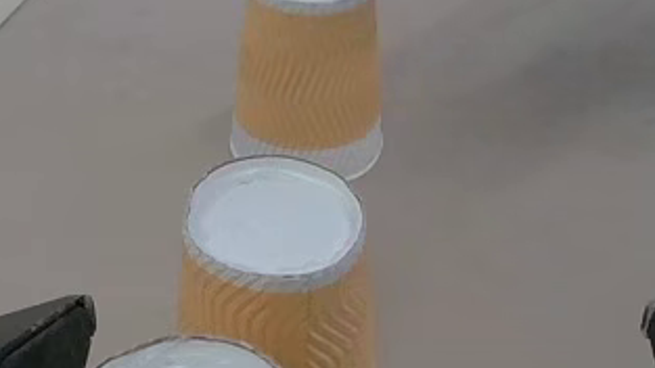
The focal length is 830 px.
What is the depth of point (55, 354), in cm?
8.9
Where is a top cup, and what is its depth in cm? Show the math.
Position in the image: (310, 84)
Endpoints: (240, 52), (380, 68)
Size in pixels = sqrt((380 - 240)^2 + (68 - 52)^2) = 141 px
Actual size ≈ 6.0 cm
Distance from the camera = focal length * actual size / size in pixels = 830 * 6.0 / 141 = 35.3 cm
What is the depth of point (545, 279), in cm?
32.9
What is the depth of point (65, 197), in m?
0.36
